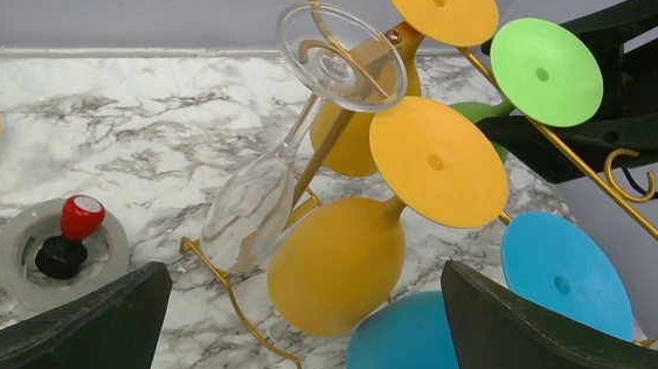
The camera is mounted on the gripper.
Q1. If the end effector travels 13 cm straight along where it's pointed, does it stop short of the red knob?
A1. Yes.

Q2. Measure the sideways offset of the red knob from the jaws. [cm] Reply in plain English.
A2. Roughly 20.9 cm left.

